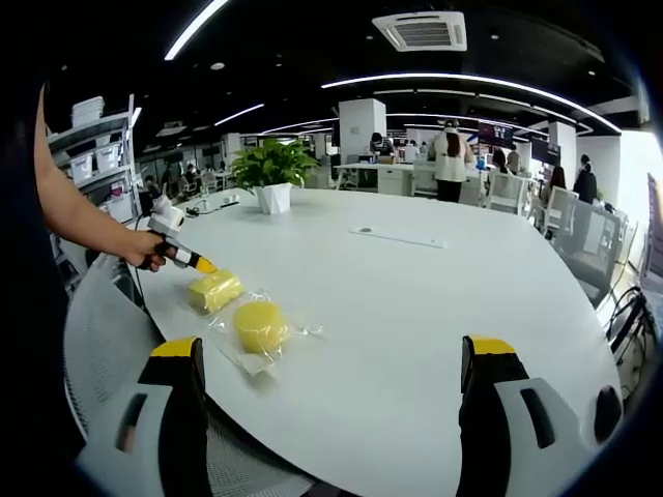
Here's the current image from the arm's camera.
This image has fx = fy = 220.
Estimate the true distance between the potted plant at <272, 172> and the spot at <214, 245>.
Around 0.38m
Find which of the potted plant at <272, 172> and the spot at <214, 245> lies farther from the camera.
The potted plant at <272, 172>
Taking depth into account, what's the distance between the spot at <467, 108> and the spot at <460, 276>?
Around 6.59m
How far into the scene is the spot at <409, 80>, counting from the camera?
Around 3.50m
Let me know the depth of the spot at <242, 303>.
Around 0.37m
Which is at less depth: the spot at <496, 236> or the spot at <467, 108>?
The spot at <496, 236>
